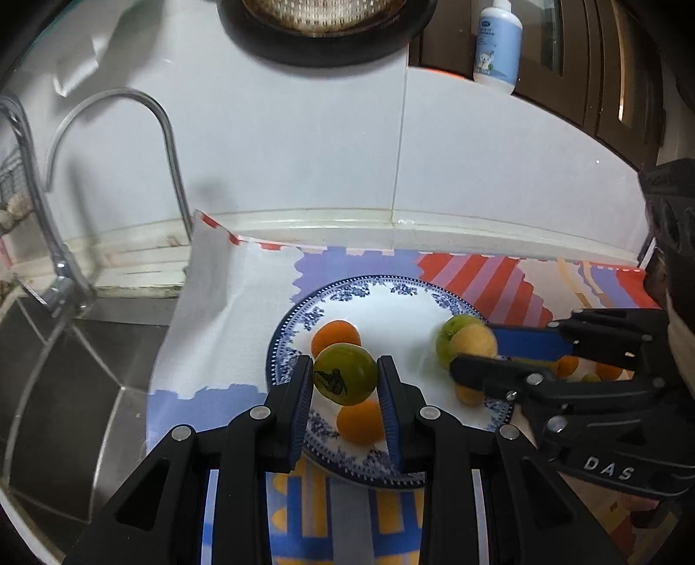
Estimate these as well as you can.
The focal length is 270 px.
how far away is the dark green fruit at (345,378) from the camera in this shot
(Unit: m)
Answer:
0.109 m, roughly.
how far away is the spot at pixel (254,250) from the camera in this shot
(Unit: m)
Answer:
0.306 m, roughly.
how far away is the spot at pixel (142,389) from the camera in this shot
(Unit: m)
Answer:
0.209 m, roughly.
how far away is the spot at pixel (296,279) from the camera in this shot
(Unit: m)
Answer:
0.307 m, roughly.
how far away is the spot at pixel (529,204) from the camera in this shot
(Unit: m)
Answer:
0.312 m, roughly.
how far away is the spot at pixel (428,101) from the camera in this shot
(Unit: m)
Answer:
0.229 m, roughly.
